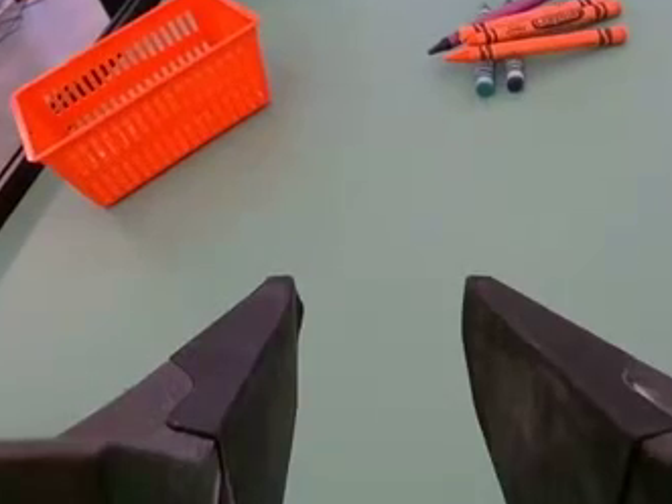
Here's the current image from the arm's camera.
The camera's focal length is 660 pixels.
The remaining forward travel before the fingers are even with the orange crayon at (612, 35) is 251 mm.
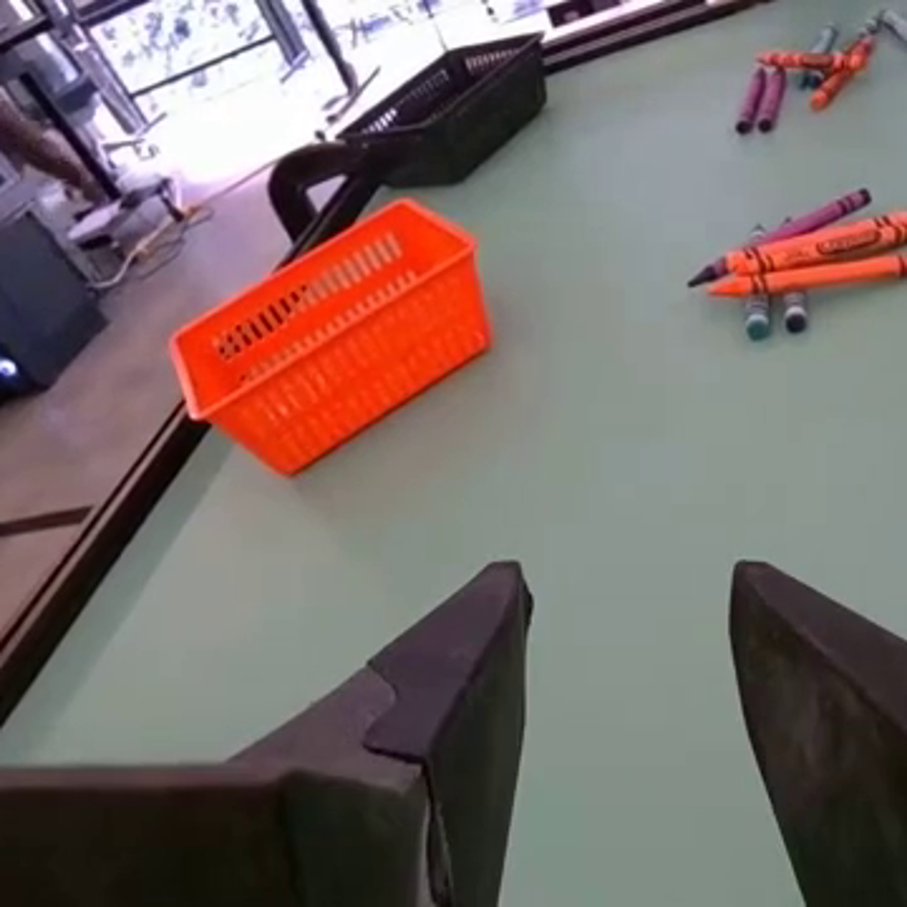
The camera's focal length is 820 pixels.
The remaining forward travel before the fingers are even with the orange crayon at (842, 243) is 274 mm.
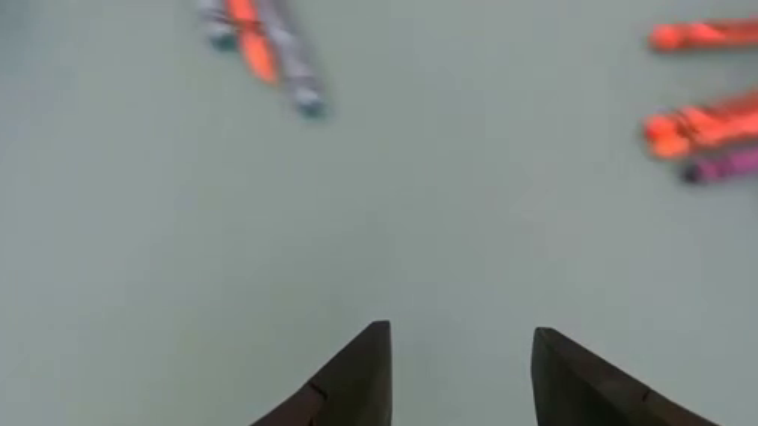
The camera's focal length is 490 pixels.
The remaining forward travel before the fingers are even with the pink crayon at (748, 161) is 98 mm.
